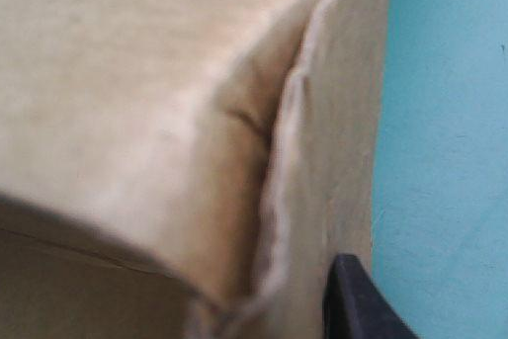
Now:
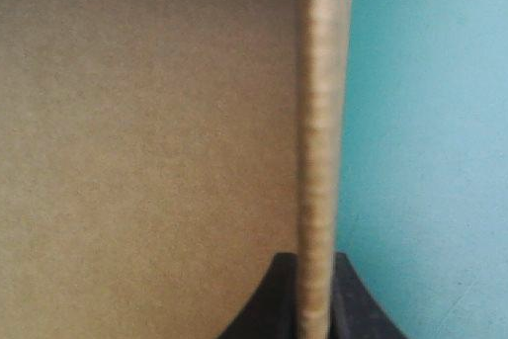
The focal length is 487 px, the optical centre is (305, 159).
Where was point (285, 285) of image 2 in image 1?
on the gripper
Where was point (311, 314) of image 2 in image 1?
moved
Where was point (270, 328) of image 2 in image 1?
on the gripper
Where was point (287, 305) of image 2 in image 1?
on the gripper
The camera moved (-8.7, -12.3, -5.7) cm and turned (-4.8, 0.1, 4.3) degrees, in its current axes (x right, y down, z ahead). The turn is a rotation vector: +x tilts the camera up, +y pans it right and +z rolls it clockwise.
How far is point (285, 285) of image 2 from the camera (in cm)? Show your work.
Match in image 1: it moves with the camera, so can't triangulate
Depth by eye ≈ 10.0 cm
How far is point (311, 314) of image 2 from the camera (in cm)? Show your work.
Match in image 1: it moved, so can't triangulate
Depth by eye ≈ 9.4 cm
